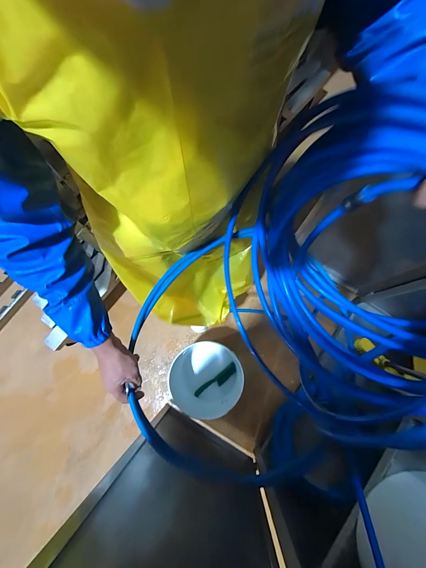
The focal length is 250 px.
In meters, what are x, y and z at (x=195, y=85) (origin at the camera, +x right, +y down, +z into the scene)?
(-0.014, -0.156, 0.199)

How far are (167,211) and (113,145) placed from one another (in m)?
0.115

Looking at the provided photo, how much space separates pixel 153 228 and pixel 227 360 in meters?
1.070

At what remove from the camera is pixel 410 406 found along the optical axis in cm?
33.7

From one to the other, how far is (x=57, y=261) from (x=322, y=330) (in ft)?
1.538

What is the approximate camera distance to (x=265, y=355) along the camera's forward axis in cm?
136.8

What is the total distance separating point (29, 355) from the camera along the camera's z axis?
137.3cm

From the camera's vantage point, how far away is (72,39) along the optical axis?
15.5cm

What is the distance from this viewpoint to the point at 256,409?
1239 millimetres

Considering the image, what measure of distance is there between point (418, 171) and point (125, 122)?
27.2 cm

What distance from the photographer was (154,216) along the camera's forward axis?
34.9 centimetres

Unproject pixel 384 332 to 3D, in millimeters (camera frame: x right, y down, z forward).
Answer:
(288, 82, 426)

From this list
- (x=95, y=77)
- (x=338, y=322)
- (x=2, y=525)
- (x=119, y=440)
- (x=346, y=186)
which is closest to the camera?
(x=95, y=77)

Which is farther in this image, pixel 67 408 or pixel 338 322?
pixel 67 408

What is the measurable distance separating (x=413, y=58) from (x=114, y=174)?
0.344 m

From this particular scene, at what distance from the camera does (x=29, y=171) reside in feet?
0.934

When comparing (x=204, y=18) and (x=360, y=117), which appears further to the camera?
(x=360, y=117)

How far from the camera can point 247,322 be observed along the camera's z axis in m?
1.439

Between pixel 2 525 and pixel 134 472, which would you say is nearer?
pixel 134 472

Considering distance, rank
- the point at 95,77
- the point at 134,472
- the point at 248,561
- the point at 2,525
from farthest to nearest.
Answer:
1. the point at 2,525
2. the point at 134,472
3. the point at 248,561
4. the point at 95,77

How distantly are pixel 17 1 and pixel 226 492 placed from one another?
52.51 inches

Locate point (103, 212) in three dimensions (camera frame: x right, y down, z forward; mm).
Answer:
(-194, -126, 448)

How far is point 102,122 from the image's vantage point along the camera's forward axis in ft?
0.692
